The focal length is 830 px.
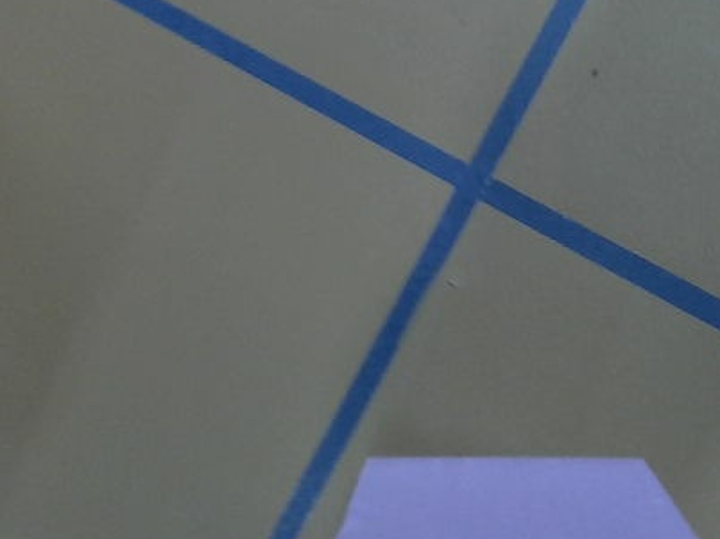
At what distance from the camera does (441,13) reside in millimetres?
350

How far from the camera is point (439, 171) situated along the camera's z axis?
352 mm

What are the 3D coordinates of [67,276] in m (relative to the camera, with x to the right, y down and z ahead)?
(-0.136, 0.003, 0.404)

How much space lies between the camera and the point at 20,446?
0.414 metres

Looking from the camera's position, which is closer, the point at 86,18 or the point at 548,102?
the point at 548,102

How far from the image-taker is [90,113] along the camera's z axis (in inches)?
15.72

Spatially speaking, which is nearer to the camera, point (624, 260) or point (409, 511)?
point (409, 511)

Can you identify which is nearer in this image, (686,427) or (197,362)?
(686,427)

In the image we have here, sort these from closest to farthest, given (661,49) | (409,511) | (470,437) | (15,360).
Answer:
(409,511) → (661,49) → (470,437) → (15,360)

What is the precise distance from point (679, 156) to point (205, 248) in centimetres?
21.2

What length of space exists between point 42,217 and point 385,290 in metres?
0.171

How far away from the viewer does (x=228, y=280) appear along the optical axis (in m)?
0.382

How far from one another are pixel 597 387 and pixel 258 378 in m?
0.149

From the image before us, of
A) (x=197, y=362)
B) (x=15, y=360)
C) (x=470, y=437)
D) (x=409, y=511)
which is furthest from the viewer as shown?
(x=15, y=360)

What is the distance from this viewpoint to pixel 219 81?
38.0 cm

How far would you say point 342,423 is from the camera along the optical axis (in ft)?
1.210

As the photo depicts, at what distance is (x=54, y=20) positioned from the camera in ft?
1.323

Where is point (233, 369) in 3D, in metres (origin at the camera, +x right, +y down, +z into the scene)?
(-0.056, 0.045, 0.383)

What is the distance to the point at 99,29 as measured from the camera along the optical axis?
397 mm

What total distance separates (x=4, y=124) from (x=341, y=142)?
0.552 ft

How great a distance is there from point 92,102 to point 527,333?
0.751 feet

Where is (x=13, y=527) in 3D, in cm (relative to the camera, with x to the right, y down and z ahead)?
(-16.2, 12.1, 41.6)

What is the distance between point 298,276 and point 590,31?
165 millimetres
